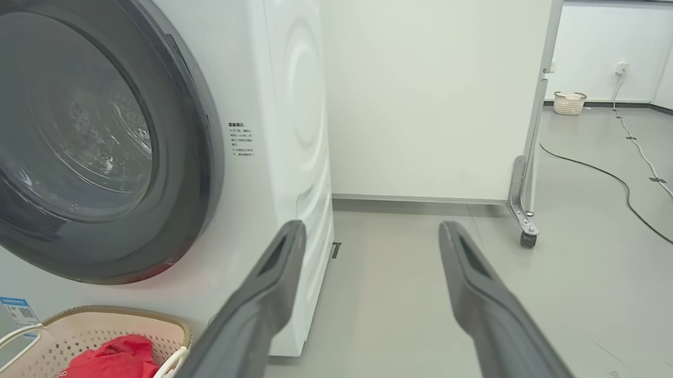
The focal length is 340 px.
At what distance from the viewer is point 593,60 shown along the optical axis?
10.346 ft

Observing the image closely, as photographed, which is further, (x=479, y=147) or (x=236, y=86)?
(x=479, y=147)

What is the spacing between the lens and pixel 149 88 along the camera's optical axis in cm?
43.2

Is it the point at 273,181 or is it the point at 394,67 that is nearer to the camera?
the point at 273,181

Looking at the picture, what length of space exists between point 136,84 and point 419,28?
2.449 feet

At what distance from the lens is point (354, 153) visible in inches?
43.41

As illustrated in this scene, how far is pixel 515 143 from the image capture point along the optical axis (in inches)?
39.18

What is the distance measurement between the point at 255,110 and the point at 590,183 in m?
1.519

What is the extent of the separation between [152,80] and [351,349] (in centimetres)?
55.7

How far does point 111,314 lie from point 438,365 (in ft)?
1.919

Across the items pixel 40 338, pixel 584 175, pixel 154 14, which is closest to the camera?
pixel 154 14

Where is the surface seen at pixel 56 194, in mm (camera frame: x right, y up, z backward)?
(-436, -10, -554)

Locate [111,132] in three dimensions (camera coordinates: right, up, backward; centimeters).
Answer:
(-32.7, 8.1, -52.9)

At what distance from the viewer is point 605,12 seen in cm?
300.2

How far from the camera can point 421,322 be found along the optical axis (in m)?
0.709

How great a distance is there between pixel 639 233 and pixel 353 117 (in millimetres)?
959

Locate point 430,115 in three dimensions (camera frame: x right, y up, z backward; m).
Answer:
(0.274, 0.213, -1.016)

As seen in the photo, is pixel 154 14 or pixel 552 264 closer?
pixel 154 14

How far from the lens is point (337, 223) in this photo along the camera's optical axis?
117.2 cm

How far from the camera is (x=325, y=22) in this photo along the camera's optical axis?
0.983m

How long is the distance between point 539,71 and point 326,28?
0.585 metres

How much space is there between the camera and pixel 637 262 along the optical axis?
0.848m

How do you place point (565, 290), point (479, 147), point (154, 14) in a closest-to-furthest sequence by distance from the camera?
1. point (154, 14)
2. point (565, 290)
3. point (479, 147)
